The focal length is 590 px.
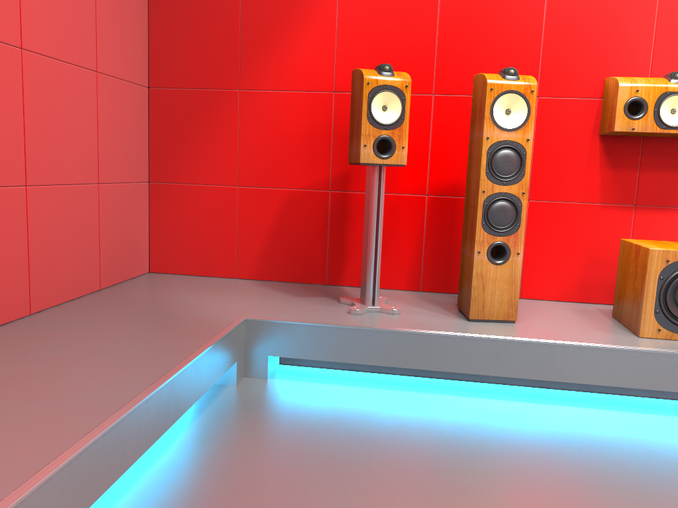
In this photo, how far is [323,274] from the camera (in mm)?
3120

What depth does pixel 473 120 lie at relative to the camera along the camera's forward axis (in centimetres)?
253

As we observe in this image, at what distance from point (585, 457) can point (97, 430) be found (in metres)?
1.44

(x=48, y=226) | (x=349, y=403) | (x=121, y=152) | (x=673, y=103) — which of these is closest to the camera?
(x=349, y=403)

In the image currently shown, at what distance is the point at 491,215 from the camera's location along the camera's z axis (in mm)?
2405

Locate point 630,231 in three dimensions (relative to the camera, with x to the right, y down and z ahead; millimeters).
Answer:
(1424, -108, 2867)

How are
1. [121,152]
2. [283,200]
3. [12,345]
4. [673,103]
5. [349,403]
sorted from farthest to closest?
[283,200] → [121,152] → [673,103] → [349,403] → [12,345]

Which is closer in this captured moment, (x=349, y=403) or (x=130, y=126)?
(x=349, y=403)

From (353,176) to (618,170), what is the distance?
4.24 ft

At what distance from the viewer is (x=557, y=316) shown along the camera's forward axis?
264cm

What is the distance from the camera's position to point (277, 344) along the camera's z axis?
237 cm

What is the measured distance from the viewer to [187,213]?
10.5ft

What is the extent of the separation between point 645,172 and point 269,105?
1.89 metres

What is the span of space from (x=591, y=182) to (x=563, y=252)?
362mm

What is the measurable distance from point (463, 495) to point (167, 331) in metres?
1.18

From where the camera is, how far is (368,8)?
2.90 m

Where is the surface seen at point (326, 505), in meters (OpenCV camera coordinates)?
(-0.03, 0.65, 1.52)

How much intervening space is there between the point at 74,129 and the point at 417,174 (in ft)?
5.26

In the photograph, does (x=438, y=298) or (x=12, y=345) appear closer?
(x=12, y=345)

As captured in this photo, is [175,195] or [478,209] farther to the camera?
[175,195]

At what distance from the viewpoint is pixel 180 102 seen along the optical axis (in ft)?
10.2

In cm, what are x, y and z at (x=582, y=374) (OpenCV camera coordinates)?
(92, 45, 221)

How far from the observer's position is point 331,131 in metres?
3.01
